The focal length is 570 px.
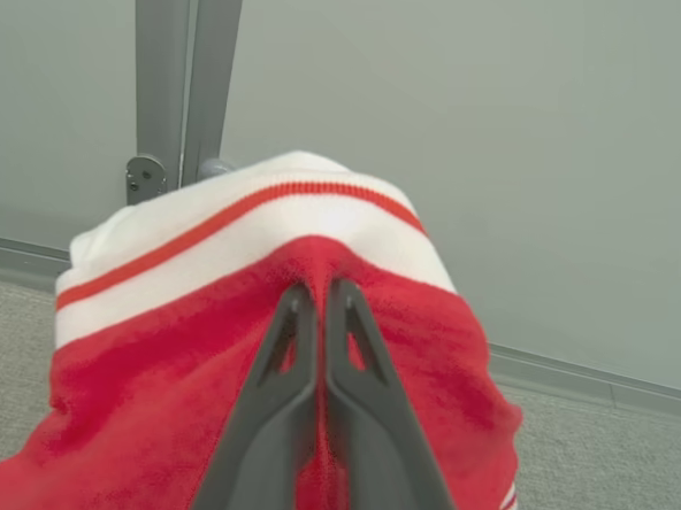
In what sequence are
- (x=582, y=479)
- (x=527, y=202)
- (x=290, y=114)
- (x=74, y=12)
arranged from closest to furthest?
1. (x=582, y=479)
2. (x=74, y=12)
3. (x=290, y=114)
4. (x=527, y=202)

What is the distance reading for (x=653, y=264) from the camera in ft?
1.895

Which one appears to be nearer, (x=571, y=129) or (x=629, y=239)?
(x=571, y=129)

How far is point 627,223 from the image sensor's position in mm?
541

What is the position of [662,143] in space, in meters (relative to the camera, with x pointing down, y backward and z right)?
(-0.091, -0.477, 0.261)

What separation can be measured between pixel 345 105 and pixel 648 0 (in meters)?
0.221

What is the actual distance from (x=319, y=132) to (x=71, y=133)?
214 millimetres

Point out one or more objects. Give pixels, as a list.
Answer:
- garment (139, 487)
- striped white band (243, 229)

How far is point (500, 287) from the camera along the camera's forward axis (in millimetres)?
611

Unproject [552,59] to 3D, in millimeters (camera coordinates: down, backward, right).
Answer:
(-144, -427, 156)

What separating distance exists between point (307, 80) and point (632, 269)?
0.376 meters

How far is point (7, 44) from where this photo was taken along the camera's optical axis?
41.4cm

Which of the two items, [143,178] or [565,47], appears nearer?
[565,47]

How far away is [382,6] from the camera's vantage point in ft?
1.322

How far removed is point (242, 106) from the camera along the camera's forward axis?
18.28 inches

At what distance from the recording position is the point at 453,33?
16.38 inches

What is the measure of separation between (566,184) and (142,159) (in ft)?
1.232

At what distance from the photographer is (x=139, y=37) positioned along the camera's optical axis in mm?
414
